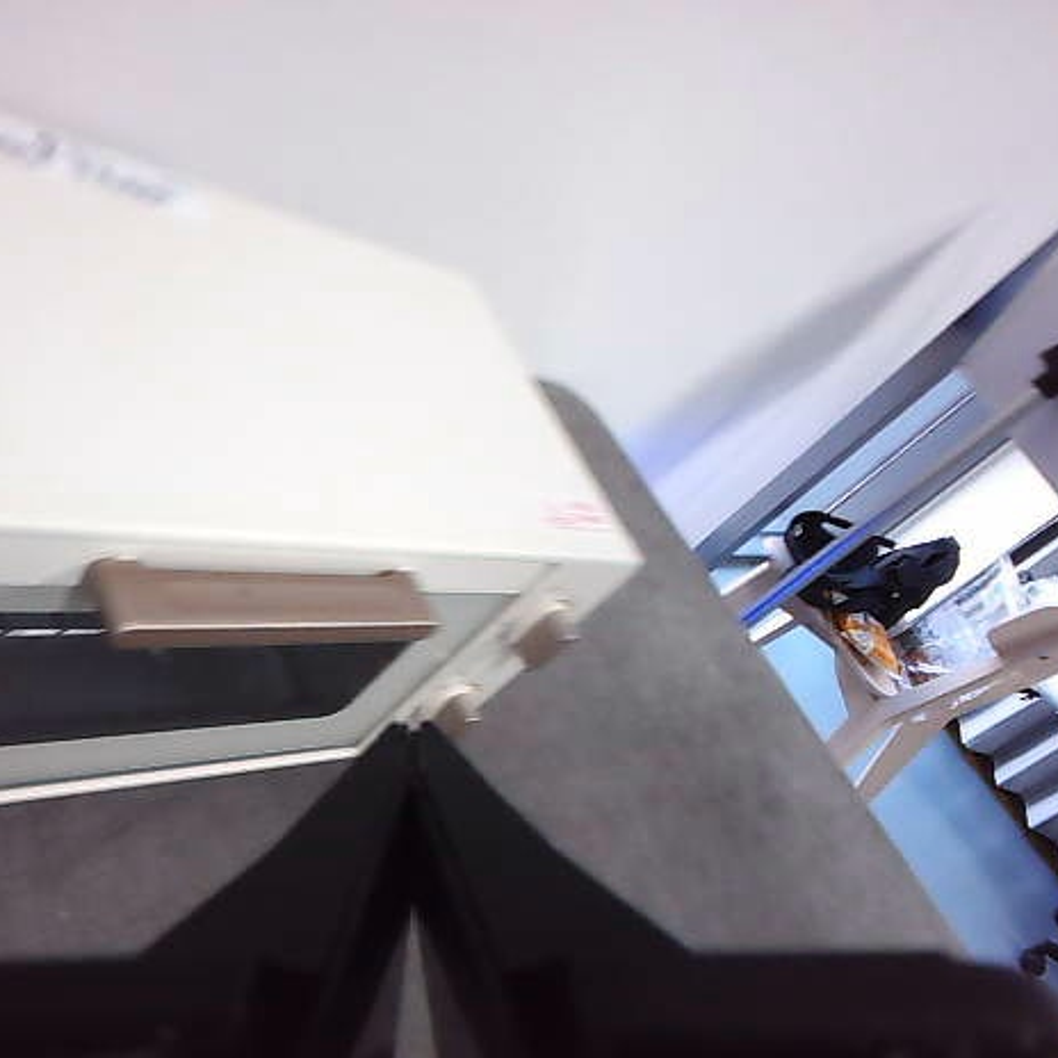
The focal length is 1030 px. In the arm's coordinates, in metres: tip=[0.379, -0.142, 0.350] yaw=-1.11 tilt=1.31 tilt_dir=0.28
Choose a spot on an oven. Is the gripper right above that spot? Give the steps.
Oven: pixel (142, 454)
Going straight down, the gripper lands: below the image
Gap right in the image: about -0.027 m
Gap up in the image: about 0.194 m
Image right, in the arm's axes = (cos(yaw), sin(yaw)) = (cos(-1.11), sin(-1.11)) = (0.445, -0.896)
Image up, in the arm's axes = (-sin(yaw), cos(yaw)) = (0.896, 0.445)
Move = gap right * image right + gap up * image up = -0.027 * (0.445, -0.896) + 0.194 * (0.896, 0.445) = (0.162, 0.111) m
Goal = tip + move = (0.379, -0.142) + (0.162, 0.111) = (0.541, -0.031) m
Length of the move = sqrt(0.162^2 + 0.111^2) = 0.196 m
Lined up (within 0.02 m)? 0.196 >= 0.02, so no
